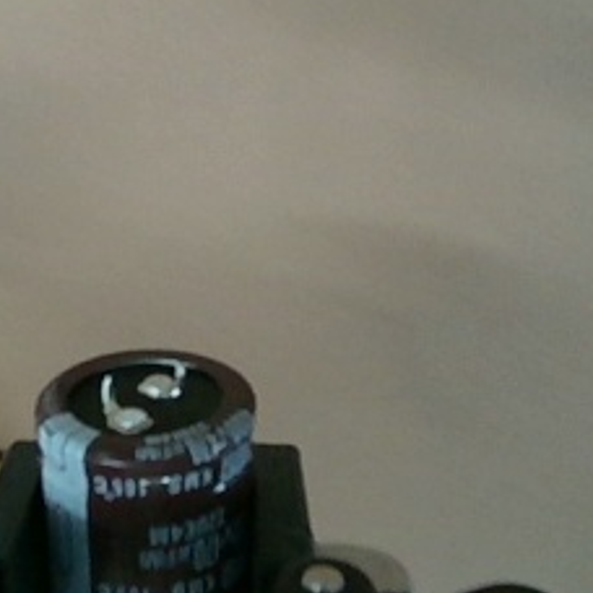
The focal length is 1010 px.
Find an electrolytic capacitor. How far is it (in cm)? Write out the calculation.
Position in the image: (149, 534)
Edges: (51, 548), (252, 546)
Size in pixels = √((252 - 51)² + (548 - 546)²) = 201 px
Physical size ≈ 2.6 cm
Distance = focal length · physical size / size in pixels = 1010 · 2.6 / 201 = 13.1 cm
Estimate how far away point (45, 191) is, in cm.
26.6
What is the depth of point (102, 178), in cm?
26.4
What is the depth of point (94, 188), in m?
0.265
